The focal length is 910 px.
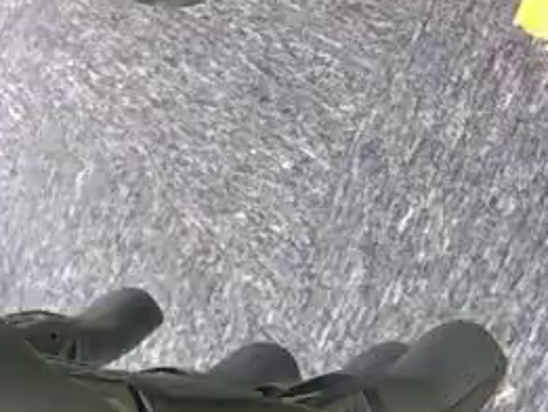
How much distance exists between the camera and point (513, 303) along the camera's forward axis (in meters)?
0.633

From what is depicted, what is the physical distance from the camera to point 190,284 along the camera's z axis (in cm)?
84.9

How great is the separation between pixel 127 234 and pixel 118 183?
5.4 cm

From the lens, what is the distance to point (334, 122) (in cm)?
73.9

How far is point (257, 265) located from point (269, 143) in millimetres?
105

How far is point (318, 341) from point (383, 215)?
119 millimetres

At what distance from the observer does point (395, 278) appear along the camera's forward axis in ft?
2.288

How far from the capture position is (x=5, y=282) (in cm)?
105.3

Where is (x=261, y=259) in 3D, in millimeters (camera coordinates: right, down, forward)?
(-11, 44, 790)

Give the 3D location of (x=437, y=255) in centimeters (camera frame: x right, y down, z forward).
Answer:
(11.9, 3.5, 67.3)

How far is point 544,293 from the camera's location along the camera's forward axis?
0.618 m

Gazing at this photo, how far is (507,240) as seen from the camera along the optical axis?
2.087ft

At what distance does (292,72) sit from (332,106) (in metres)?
0.055

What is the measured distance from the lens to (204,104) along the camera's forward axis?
2.761 ft

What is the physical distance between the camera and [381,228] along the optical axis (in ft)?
2.315

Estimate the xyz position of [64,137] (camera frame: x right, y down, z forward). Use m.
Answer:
(-0.231, -0.076, 0.995)
